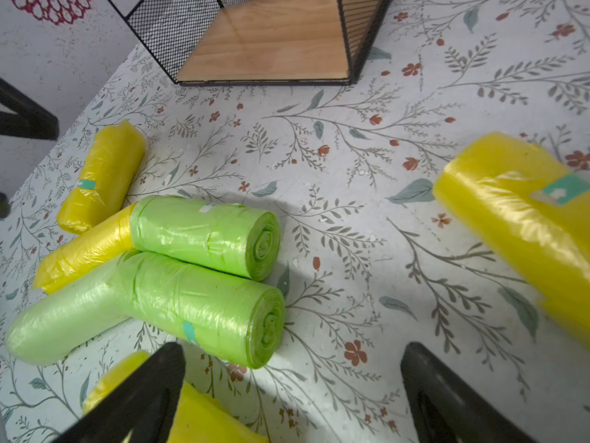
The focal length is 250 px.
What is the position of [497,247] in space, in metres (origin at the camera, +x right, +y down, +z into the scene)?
(0.111, 0.013, 0.137)

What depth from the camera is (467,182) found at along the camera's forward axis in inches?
5.56

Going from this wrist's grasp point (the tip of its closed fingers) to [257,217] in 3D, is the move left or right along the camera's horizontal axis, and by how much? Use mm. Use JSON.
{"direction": "left", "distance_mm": 26}

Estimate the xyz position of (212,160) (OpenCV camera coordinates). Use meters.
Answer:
(-0.099, -0.068, 0.293)

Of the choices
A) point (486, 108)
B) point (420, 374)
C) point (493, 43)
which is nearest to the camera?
point (420, 374)

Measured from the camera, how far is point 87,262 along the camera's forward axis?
243 mm

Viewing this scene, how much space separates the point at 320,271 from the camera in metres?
0.19

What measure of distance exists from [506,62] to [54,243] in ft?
1.85

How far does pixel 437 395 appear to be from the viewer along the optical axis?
76 mm

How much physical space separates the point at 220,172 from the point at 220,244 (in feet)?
0.42

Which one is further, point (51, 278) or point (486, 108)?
point (51, 278)

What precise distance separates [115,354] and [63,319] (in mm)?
53

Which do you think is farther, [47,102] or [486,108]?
[47,102]

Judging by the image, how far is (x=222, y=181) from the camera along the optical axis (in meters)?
0.27

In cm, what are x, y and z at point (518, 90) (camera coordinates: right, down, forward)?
(17.2, -9.4, 19.0)

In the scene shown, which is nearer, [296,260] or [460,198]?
[460,198]

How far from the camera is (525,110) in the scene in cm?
18.3

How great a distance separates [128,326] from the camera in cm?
24.3

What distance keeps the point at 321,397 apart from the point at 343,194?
5.44 inches

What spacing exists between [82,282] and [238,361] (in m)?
0.17

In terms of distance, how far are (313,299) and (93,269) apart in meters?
0.23

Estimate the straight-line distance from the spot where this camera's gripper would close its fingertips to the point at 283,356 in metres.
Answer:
0.09

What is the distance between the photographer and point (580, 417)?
120 millimetres

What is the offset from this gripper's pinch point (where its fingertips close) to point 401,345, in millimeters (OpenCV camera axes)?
(67, 23, 60)

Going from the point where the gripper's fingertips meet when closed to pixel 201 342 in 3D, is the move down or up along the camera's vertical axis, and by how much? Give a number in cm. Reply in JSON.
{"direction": "down", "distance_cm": 2.4}

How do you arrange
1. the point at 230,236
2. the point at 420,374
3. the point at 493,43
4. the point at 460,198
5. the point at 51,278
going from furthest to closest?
1. the point at 51,278
2. the point at 493,43
3. the point at 230,236
4. the point at 460,198
5. the point at 420,374

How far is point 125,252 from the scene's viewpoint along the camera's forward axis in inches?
8.79
